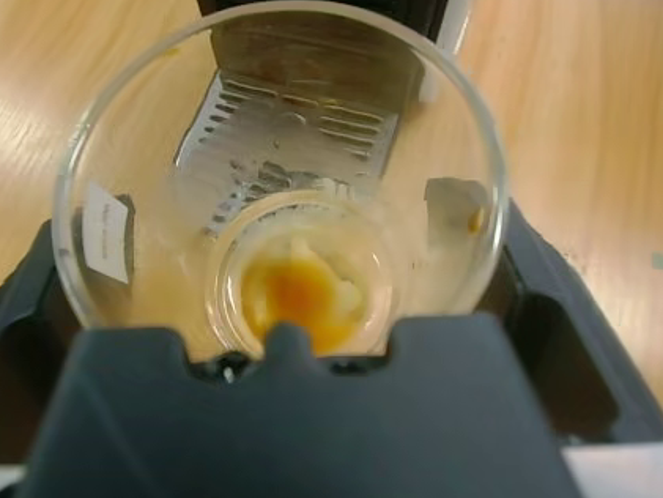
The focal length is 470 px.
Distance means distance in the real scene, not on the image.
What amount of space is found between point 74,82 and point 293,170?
0.18 meters

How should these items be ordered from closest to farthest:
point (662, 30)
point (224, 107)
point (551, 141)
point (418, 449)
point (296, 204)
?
1. point (418, 449)
2. point (224, 107)
3. point (296, 204)
4. point (551, 141)
5. point (662, 30)

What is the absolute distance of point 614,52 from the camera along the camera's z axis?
0.797 feet

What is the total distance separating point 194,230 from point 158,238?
0.039ft

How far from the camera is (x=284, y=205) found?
0.13m

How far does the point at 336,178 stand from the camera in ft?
0.41

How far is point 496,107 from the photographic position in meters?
0.23

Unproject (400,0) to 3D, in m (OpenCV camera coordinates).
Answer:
(0.021, -0.077, 0.145)

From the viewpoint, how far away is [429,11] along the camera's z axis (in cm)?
15.0

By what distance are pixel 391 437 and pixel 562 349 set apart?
0.156 feet

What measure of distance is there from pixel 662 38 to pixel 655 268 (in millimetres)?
125

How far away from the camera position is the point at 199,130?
0.358ft

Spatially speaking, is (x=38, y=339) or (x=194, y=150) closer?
(x=38, y=339)

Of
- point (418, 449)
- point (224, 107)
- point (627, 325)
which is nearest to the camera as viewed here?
point (418, 449)

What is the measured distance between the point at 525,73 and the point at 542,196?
0.07 m

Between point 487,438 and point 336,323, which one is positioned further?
point 336,323

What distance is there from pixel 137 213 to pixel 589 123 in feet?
0.69

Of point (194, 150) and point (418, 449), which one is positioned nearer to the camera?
point (418, 449)

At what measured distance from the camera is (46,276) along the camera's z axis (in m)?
0.08

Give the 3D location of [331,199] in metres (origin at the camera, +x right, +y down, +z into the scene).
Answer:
(0.000, -0.014, 0.130)

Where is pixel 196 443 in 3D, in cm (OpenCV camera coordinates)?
(-1.4, 2.0, 4.8)

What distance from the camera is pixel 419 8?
14.7 centimetres

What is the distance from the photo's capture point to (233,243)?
0.415 feet
